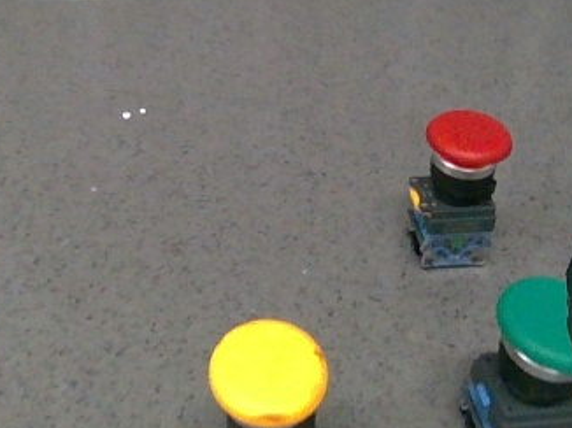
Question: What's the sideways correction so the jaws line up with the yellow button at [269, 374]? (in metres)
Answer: 0.013 metres to the right.

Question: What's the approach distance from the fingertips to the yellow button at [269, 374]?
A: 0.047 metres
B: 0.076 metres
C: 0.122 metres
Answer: B: 0.076 metres

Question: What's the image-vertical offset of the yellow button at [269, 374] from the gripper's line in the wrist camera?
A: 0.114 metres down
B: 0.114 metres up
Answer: A: 0.114 metres down

